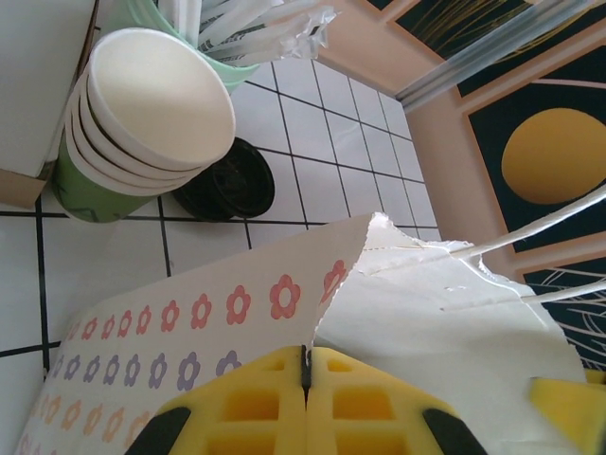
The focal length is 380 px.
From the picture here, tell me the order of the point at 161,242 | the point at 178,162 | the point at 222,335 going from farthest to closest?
the point at 161,242 → the point at 178,162 → the point at 222,335

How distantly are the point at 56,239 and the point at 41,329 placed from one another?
6.9 centimetres

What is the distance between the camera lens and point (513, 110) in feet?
2.44

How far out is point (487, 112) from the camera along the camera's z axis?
0.78 metres

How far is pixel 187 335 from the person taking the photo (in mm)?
157

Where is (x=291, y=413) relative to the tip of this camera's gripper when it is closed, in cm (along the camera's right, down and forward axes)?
(-0.3, -0.3, -3.1)

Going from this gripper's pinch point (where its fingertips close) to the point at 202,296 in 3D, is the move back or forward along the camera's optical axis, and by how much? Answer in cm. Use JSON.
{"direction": "forward", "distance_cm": 6.9}

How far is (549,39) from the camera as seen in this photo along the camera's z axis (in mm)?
702

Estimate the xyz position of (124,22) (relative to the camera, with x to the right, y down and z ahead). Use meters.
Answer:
(-0.119, -0.139, 0.249)

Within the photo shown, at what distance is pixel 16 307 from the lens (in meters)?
0.26

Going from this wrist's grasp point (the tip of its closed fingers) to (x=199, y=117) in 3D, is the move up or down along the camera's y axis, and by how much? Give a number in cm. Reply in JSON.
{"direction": "up", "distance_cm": 10.9}

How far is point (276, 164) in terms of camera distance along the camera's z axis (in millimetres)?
496

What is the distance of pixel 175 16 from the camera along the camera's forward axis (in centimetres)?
22.3

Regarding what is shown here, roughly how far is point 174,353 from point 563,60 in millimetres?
840

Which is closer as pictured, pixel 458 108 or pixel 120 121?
pixel 120 121

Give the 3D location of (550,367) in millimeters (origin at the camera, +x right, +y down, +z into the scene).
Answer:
(144, 79, 214)

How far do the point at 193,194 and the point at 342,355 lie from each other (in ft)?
1.02

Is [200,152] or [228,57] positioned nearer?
[200,152]

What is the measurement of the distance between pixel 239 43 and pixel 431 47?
613 mm

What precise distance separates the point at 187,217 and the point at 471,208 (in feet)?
2.08

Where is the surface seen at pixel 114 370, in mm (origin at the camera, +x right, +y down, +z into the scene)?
(-97, 72, 192)

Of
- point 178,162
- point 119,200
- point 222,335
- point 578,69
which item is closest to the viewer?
point 222,335

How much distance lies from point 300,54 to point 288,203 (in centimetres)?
25.2

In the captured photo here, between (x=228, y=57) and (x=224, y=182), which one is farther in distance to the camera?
(x=224, y=182)

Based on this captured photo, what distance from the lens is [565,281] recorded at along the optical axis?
67.8cm

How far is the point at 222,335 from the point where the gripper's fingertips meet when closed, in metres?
0.06

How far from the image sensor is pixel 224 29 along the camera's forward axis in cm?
25.4
